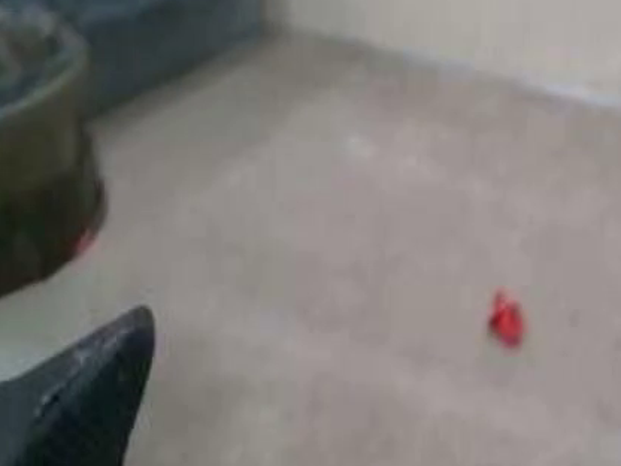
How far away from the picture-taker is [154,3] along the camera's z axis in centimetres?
125.5

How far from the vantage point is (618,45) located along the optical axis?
1.353m

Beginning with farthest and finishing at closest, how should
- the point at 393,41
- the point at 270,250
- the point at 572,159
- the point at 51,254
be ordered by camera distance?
the point at 393,41 → the point at 572,159 → the point at 270,250 → the point at 51,254

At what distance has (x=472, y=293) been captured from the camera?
82.3cm

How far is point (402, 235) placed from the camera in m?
0.926

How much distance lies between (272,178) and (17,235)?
0.588m

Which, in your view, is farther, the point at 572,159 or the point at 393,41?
the point at 393,41

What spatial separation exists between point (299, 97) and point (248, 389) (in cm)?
69.5

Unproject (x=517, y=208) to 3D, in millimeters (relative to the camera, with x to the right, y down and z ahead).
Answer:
(290, -26, 995)

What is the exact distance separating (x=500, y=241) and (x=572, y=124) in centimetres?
44.0

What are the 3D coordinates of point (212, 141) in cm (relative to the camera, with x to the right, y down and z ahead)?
(-14.7, -10.4, 115.4)

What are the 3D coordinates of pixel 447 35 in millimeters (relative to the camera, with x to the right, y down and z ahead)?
(287, -310, 1520)

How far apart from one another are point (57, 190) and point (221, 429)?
23.2cm

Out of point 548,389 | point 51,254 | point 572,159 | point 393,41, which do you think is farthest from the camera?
point 393,41

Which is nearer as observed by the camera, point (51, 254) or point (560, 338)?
point (51, 254)

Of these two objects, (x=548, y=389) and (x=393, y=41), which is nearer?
(x=548, y=389)

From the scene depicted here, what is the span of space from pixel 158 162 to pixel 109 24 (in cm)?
21.4

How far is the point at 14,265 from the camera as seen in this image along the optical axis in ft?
1.578

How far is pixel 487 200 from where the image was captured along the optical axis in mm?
1009

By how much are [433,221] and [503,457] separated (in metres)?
0.380

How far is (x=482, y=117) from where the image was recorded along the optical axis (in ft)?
4.172

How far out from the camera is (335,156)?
3.665 feet

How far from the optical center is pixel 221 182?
3.402 feet
